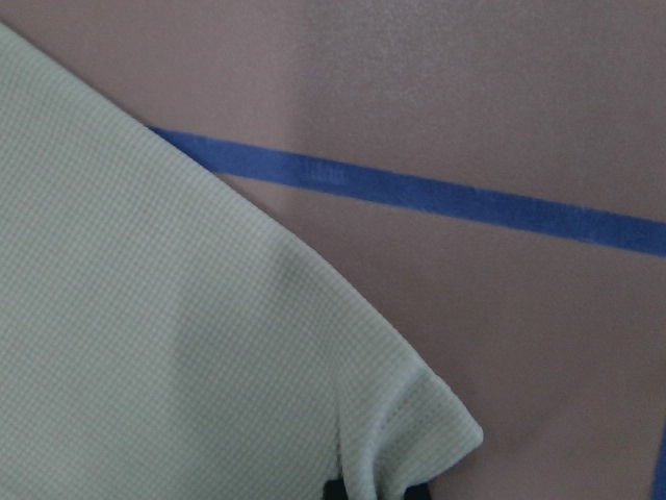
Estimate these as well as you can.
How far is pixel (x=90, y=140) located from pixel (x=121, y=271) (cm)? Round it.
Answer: 4 centimeters.
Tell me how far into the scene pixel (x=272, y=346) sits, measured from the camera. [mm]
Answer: 145 millimeters.
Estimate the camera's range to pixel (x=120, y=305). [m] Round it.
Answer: 0.15 meters.
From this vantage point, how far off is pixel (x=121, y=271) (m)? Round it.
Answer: 0.15 meters.
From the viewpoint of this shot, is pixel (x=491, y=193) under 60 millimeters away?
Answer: No.
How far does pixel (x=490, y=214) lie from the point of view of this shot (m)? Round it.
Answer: 0.14 meters.
